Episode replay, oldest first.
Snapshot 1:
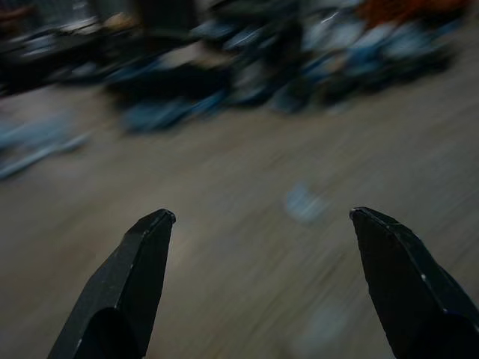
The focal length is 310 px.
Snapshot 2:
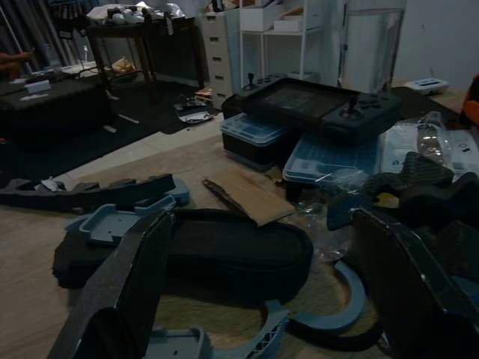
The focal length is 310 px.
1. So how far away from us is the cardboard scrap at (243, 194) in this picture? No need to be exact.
About 31 centimetres from the camera.
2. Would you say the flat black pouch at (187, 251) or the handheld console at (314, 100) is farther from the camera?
The handheld console is the more distant one.
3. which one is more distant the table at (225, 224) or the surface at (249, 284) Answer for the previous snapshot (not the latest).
The table at (225, 224) lies farther out.
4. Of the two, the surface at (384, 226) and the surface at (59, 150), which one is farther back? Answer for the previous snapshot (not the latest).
The surface at (59, 150) sits farther back.
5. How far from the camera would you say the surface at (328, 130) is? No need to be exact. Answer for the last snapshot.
Approximately 31 centimetres.
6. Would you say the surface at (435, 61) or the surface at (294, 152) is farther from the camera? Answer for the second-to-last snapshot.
The surface at (435, 61) is deeper.
